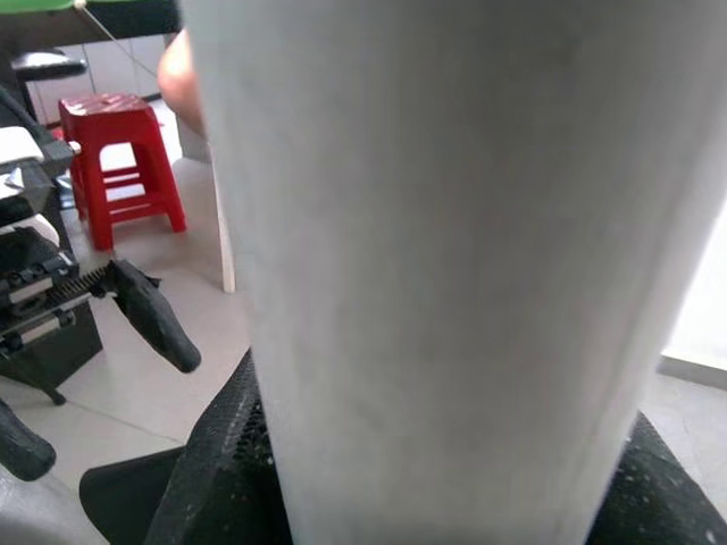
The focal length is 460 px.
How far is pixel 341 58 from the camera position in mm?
44

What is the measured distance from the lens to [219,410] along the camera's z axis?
0.230ft

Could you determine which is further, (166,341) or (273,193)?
(166,341)

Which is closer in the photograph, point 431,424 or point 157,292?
point 431,424

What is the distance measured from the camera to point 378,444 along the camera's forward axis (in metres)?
0.060

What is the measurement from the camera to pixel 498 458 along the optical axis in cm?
6.0

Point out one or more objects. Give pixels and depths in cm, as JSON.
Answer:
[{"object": "tube", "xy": [442, 260], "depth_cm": 5.0}]

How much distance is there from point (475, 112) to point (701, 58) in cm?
2.0

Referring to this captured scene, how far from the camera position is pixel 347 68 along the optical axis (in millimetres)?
44

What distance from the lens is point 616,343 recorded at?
2.12 inches

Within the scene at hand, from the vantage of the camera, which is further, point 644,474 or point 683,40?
point 644,474

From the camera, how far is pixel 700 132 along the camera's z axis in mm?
44

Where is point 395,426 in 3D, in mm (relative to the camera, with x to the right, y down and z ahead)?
(4, 20, 59)

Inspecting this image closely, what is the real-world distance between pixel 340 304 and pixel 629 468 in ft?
0.164

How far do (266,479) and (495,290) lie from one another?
43 mm

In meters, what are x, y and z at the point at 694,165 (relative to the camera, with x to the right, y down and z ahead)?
(0.033, -0.010, 0.045)

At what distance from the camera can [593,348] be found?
53 mm

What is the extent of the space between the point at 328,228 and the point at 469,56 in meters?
0.022
